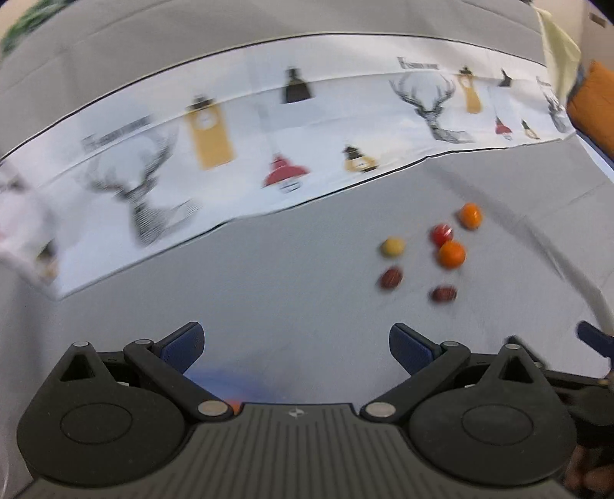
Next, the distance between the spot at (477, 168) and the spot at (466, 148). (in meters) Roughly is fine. 0.07 meters
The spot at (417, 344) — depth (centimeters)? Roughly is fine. 11 centimeters
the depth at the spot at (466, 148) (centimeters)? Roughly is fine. 51 centimeters
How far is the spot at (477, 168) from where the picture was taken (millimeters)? 466 millimeters
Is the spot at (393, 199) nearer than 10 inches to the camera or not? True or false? false
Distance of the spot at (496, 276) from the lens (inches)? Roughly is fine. 13 inches
